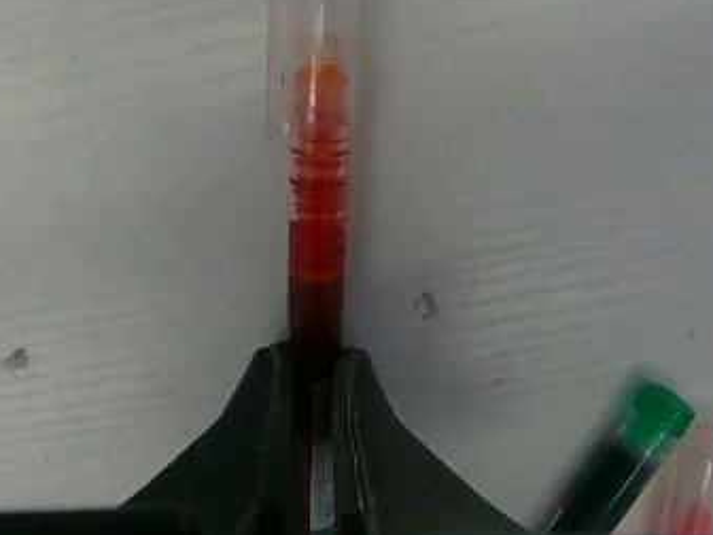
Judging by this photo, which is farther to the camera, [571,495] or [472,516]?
[571,495]

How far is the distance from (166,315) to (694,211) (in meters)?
0.094

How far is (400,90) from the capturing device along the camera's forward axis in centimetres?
13.7

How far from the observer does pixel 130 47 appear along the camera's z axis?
0.440 ft

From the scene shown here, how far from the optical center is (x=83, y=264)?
0.147m

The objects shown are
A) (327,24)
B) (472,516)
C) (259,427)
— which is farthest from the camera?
(327,24)

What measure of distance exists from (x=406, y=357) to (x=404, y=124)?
0.043 m

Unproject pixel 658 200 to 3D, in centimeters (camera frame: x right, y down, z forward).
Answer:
(5.2, -1.2, 14.5)

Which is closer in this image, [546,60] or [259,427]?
[259,427]

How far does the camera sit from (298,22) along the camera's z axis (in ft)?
0.430

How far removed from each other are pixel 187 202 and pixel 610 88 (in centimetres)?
7.4

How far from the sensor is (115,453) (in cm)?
16.0

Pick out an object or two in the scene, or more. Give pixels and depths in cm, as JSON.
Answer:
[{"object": "red-orange pen", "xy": [315, 238], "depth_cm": 13.8}, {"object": "pink cap", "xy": [703, 480], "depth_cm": 15.7}, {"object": "green-ended pen", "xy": [614, 455], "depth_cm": 15.5}]

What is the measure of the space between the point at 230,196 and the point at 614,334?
7.3cm

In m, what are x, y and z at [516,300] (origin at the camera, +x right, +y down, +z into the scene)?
(0.028, 0.006, 0.151)

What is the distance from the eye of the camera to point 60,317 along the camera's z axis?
15.0cm

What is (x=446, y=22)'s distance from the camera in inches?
5.27

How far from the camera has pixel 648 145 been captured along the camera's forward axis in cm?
14.1
